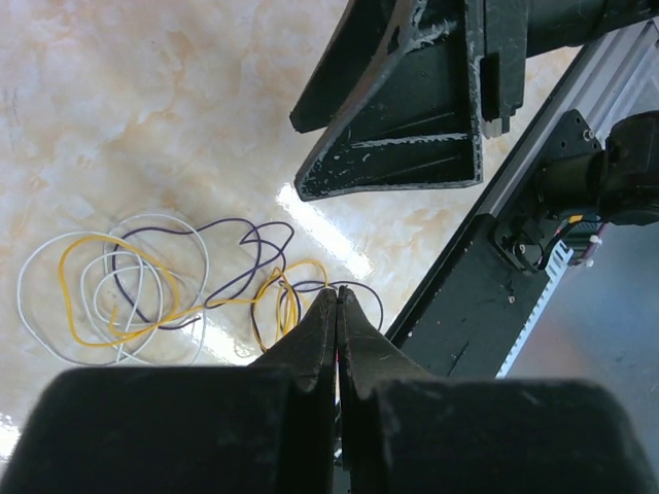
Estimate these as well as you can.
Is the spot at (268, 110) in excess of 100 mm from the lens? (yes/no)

yes

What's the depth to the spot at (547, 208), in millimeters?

426 mm

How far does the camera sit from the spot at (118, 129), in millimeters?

268 mm

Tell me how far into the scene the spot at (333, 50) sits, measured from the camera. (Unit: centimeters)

20.6 cm

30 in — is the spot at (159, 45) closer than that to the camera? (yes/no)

yes

